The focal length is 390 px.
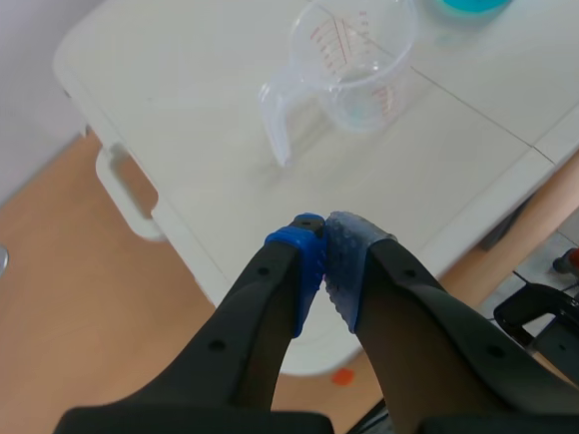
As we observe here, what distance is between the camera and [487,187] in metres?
0.301

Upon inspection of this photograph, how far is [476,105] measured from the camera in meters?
0.326

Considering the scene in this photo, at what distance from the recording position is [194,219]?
1.178 ft

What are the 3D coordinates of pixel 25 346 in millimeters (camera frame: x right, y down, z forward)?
(-430, 212, 633)

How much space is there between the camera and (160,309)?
0.593m

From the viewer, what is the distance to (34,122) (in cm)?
70.2

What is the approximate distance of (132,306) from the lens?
1.993 ft

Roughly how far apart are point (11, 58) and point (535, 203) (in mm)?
796

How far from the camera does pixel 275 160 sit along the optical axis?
36.5cm

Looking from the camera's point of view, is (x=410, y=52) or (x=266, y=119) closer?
(x=266, y=119)

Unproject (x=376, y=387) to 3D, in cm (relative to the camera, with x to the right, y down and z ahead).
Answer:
(10.6, 20.8, 47.5)

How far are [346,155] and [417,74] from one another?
99mm

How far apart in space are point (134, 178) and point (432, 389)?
389 mm

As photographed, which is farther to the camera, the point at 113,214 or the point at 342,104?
the point at 113,214

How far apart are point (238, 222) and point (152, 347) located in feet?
1.092

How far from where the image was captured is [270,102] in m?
0.301

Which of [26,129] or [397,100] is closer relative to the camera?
[397,100]
